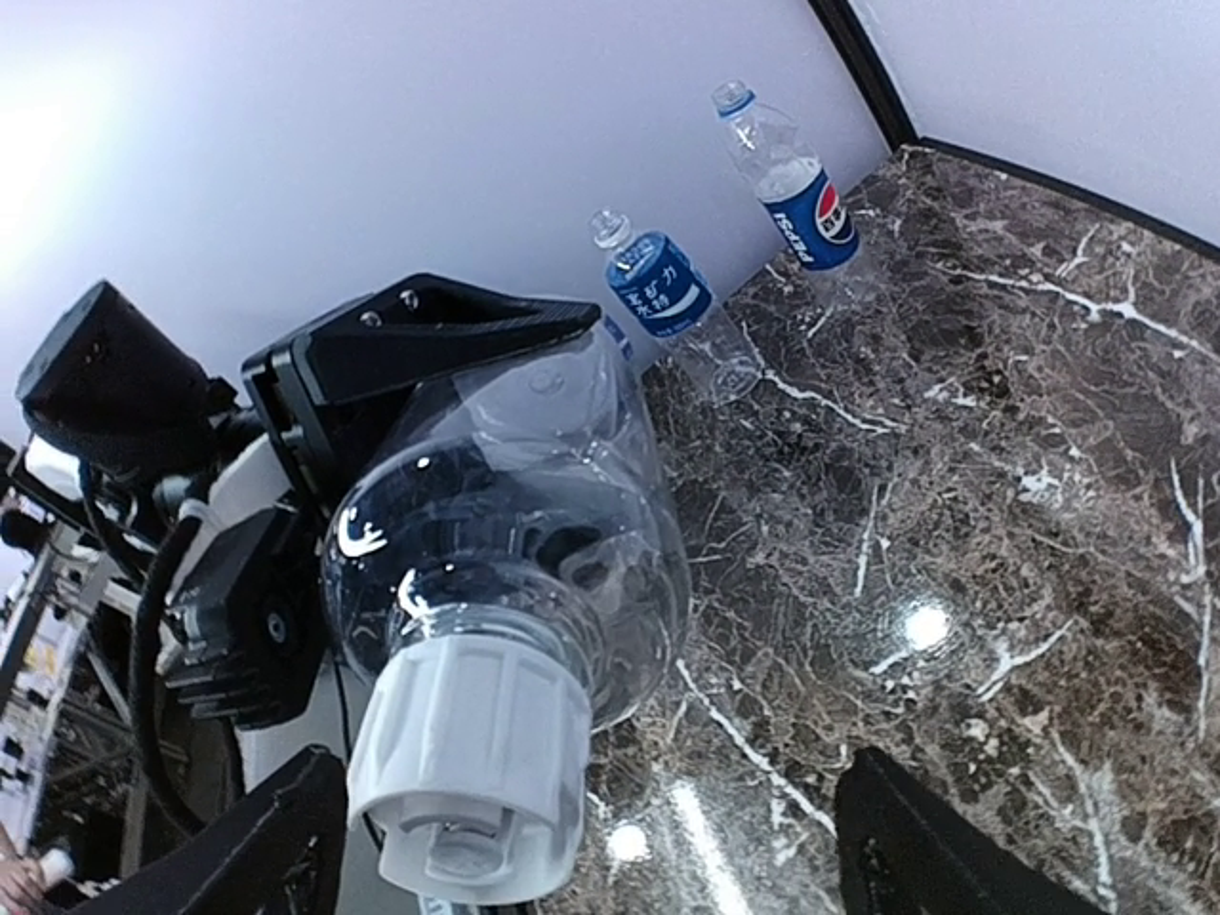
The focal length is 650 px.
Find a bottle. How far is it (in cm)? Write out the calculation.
Location: (654, 281)
Edge pixels: (645, 326), (703, 276)
Apparent size = √((703 − 645)² + (326 − 276)²) = 77 px
True size ≈ 6.3 cm
Distance from the camera = focal length × true size / apparent size = 650 × 6.3 / 77 = 53.2 cm
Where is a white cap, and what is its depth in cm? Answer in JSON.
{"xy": [471, 748], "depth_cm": 6.8}
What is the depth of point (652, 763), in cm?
42.8
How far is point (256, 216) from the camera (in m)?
0.543
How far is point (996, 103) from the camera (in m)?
0.475
